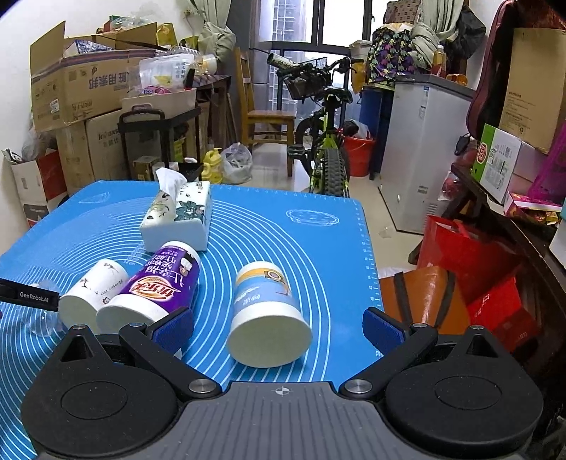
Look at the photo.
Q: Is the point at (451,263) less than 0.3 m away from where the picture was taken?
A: nope
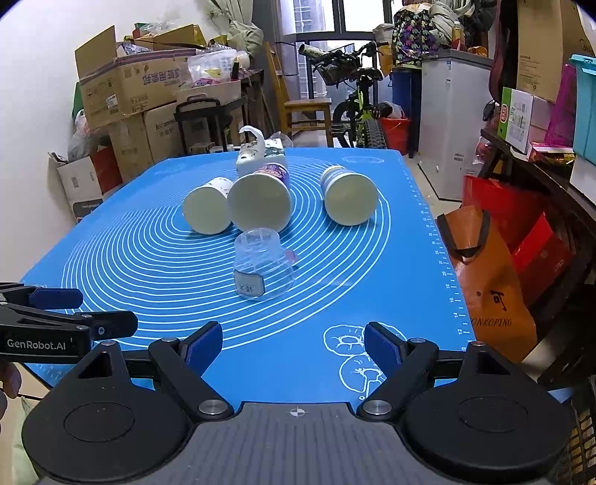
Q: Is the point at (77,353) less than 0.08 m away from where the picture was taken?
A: nope
